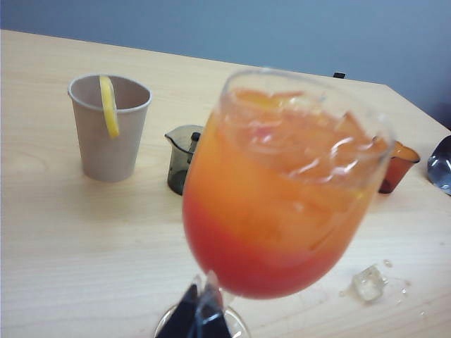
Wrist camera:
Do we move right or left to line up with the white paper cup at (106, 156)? left
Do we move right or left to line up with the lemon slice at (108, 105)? left
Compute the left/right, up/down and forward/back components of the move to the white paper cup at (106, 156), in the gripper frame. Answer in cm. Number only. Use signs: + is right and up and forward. [-11.6, -6.2, +21.6]
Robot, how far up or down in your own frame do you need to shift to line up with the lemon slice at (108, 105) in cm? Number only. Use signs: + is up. +0.1
